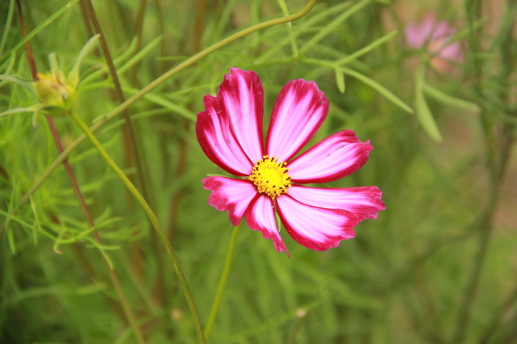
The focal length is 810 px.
The physical width of the flower disc florets comes out to 1.5cm.
The object referred to as the flower petal seen at [342, 199] is roughly 3.4cm long.
For the green flower stem seen at [222, 283], the width is 0.2cm.
Straight-line distance, the green leaf seen at [425, 109] to the green flower stem seen at [222, 283]: 12.9cm.
From the image, the width of the green leaf seen at [425, 109] is estimated at 0.5cm.
In camera coordinates, the green flower stem seen at [222, 283] has a depth of 26.8cm.
Looking at the green leaf seen at [425, 109] and the flower disc florets, the camera sits closer to the flower disc florets.
